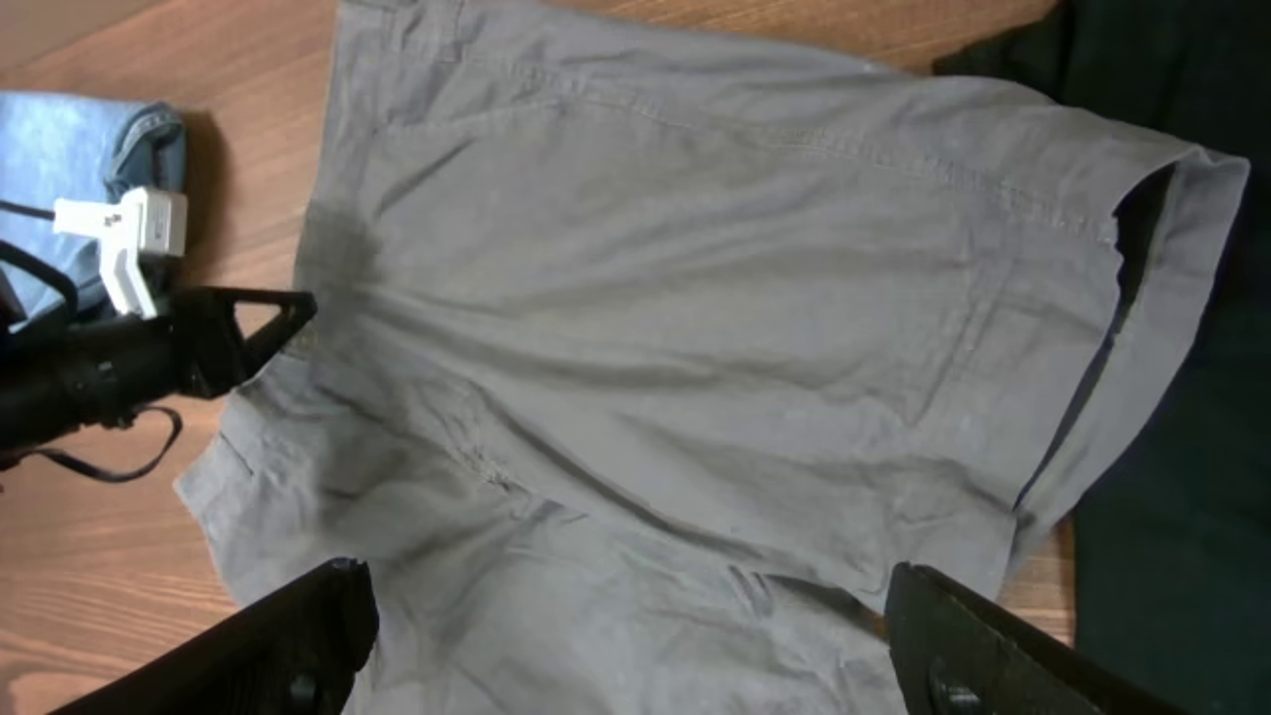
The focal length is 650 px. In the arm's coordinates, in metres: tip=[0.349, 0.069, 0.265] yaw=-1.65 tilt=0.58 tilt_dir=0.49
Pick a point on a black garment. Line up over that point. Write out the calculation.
Black garment: at (1158, 62)
Going straight down, the gripper lands at: (797, 444)
Offset right in the picture ≈ 0.162 m
Offset up in the picture ≈ 0.176 m
Picture right, in the arm's axes = (cos(yaw), sin(yaw)) = (cos(-1.65), sin(-1.65)) = (-0.079, -0.997)
Picture up, in the arm's axes = (-sin(yaw), cos(yaw)) = (0.997, -0.079)
Move = offset right * picture right + offset up * picture up = 0.162 * (-0.079, -0.997) + 0.176 * (0.997, -0.079) = (0.163, -0.175) m
Target = tip + move = (0.349, 0.069) + (0.163, -0.175) = (0.512, -0.106) m
Length of the move = sqrt(0.163^2 + (-0.175)^2) = 0.239 m
Lined up already (within 0.02 m)? 0.239 >= 0.02, so no
